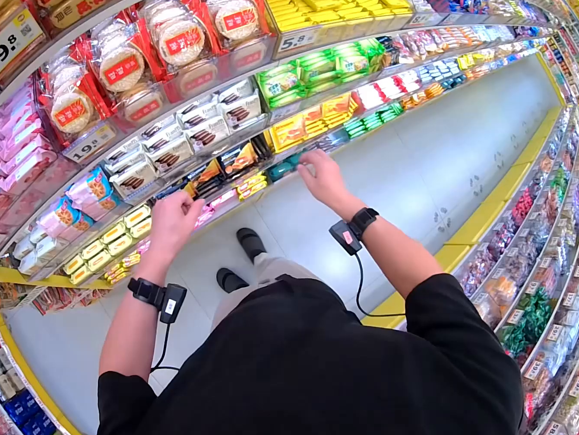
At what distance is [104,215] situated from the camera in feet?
1.838

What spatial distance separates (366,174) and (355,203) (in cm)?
136.3

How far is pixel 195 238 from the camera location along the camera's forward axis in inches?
58.83

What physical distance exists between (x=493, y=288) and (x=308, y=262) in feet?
3.849

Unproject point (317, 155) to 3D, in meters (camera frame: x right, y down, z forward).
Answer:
(0.061, -0.138, 0.575)

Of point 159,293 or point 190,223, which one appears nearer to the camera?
point 159,293

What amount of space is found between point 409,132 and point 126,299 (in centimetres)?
212.5

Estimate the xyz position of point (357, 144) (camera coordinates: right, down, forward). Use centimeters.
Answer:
(46.2, -49.4, 171.5)

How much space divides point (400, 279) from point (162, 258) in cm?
42.7

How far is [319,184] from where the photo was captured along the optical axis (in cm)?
54.9

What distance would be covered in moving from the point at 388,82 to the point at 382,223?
900 millimetres

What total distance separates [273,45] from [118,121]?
0.312 m

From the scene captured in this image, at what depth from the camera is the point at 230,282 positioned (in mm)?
1512

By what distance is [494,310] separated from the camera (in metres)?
1.113

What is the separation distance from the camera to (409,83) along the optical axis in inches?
42.95

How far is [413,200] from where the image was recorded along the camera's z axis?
1931 millimetres

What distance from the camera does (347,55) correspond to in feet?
2.128

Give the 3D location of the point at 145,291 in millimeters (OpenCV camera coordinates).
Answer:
(-237, 120, 378)

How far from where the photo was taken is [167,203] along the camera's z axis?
43.4 centimetres
